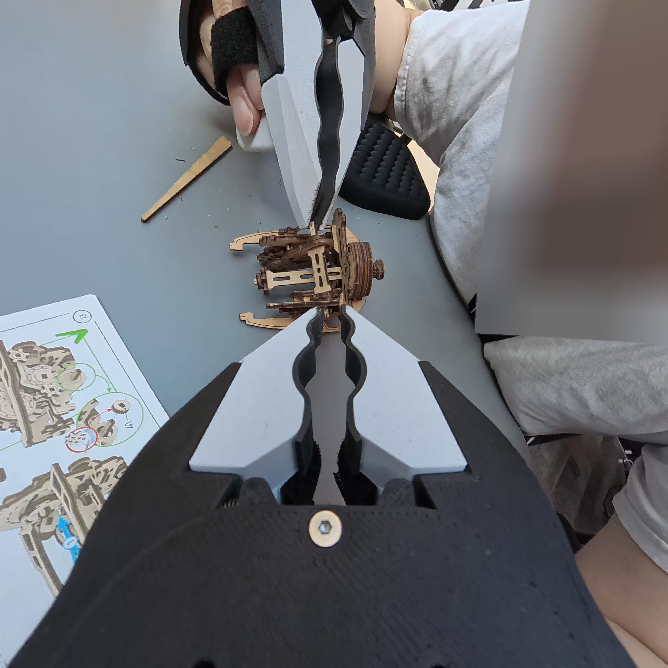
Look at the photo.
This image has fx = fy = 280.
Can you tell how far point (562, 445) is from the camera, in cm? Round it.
approx. 216 cm

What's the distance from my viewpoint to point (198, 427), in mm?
approx. 73 mm

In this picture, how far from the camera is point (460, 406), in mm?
approx. 79 mm

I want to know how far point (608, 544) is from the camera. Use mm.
approx. 247 mm

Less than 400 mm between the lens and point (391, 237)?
yes

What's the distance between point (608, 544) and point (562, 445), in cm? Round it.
approx. 253 cm

